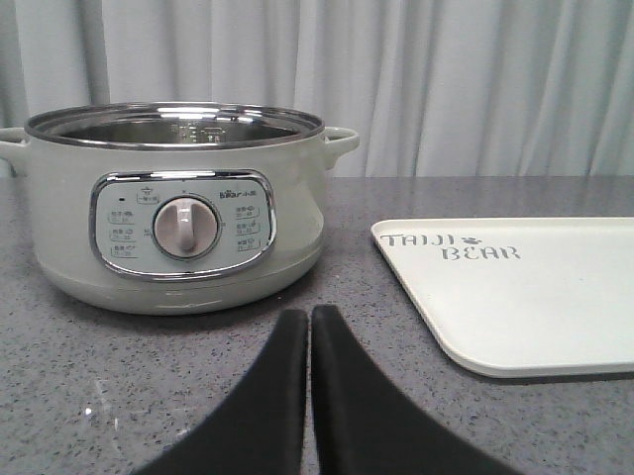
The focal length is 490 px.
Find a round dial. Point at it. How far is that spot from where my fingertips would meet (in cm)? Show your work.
Where the fingertips would meet: at (306, 338), depth ≈ 12.0 cm
Round dial: at (185, 223), depth ≈ 30.7 cm
Ahead = object depth - fingertip depth = 30.7 - 12.0 = 18.7 cm
Right of the fingertips ≈ -7.5 cm
Down from the fingertips ≈ -2.6 cm
Straight-line distance = sqrt(ahead^2 + right^2 + down^2) = sqrt(18.7^2 + (-7.5)^2 + (-2.6)^2) = 20.3 cm
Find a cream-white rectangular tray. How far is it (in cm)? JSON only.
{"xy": [522, 297], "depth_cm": 40.8}
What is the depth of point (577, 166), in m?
0.854
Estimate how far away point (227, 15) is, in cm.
68.8
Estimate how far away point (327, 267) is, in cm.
46.3
